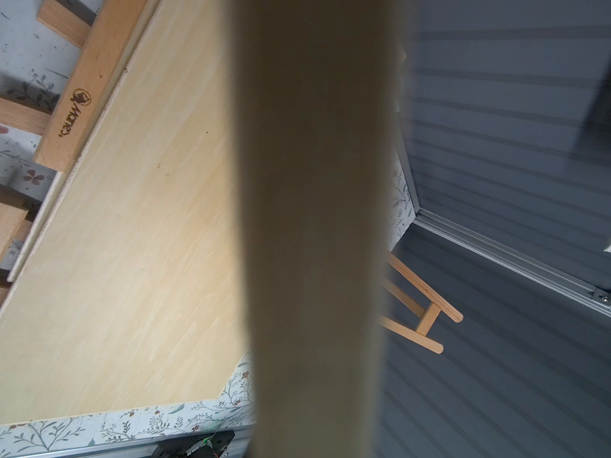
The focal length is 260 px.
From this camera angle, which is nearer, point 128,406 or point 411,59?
point 128,406

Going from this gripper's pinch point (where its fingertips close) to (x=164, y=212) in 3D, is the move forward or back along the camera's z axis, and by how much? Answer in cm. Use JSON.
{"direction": "forward", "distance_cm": 16.2}

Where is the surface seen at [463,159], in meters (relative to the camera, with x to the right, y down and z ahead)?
(0.318, -0.131, 0.529)

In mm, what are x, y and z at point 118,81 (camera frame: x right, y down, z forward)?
(-146, -108, 196)

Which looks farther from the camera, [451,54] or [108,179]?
[451,54]

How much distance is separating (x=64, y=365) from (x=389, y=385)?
684mm

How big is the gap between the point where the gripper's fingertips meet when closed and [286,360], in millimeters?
131

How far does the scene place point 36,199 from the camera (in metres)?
0.223

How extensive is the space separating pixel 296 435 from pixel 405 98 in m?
0.550

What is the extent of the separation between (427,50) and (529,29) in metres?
0.126

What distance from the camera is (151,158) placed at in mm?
231

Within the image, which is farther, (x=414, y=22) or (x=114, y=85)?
(x=414, y=22)

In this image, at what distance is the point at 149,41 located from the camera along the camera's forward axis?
0.198 m

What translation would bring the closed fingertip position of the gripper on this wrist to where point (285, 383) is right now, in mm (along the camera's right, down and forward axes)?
(-14, 64, 108)

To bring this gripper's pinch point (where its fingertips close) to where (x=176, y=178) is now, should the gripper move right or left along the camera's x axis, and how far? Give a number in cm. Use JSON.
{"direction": "left", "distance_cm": 12.6}

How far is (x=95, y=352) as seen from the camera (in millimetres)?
272

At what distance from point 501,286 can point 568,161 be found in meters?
0.377

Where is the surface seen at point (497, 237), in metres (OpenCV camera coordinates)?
(0.492, 0.021, 0.676)

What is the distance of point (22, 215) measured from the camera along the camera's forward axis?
19.0 cm

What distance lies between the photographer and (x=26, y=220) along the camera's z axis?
20.7cm

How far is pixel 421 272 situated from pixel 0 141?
0.839 metres

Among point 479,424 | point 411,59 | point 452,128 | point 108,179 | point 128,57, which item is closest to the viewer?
point 128,57

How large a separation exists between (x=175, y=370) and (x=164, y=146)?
283 mm

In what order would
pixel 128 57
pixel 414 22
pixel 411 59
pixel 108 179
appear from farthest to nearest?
pixel 411 59
pixel 414 22
pixel 108 179
pixel 128 57

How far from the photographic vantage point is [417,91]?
467 mm

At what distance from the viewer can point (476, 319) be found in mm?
662

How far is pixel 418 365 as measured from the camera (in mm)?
675
